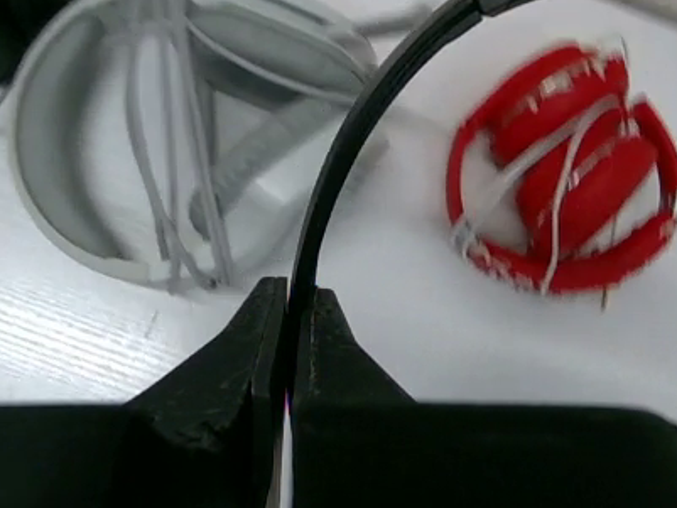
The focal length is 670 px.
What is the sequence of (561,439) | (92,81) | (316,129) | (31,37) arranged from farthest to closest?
(92,81), (31,37), (316,129), (561,439)

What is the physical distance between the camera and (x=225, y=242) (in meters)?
0.338

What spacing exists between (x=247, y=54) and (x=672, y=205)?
27.2 cm

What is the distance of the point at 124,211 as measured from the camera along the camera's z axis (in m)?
0.396

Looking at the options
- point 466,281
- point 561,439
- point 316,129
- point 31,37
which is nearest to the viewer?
point 561,439

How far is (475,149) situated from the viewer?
0.437m

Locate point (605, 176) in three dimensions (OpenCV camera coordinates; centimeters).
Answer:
(15.1, -4.4, 37.7)

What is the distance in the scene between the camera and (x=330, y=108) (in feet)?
1.094

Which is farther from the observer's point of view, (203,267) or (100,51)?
(100,51)

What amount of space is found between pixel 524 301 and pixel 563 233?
67 mm

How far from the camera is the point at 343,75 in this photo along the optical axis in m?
0.342

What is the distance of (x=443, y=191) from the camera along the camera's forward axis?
440 millimetres

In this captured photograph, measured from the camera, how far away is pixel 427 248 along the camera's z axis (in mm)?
432

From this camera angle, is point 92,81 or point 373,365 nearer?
point 373,365

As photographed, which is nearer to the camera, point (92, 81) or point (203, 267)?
point (203, 267)

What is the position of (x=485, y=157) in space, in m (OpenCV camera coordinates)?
(0.097, -0.064, 0.437)

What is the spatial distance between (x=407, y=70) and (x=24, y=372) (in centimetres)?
33.7

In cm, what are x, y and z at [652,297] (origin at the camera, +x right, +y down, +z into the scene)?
(21.4, 3.0, 45.6)

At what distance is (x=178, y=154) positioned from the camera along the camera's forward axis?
34.0 cm

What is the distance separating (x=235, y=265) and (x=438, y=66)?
0.211 metres

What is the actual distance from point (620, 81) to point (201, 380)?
37.4 centimetres

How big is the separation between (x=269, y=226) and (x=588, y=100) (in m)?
0.202

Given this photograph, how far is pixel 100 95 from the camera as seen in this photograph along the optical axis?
1.317ft
